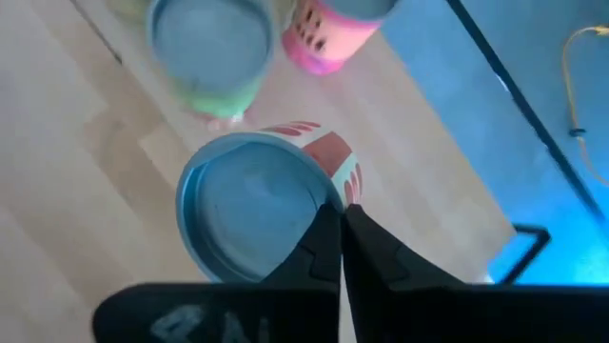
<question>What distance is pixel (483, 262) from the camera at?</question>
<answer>28.9 cm</answer>
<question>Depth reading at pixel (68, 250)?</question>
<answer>32.9 cm</answer>
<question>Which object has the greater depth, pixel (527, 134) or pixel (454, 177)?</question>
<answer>Pixel (527, 134)</answer>
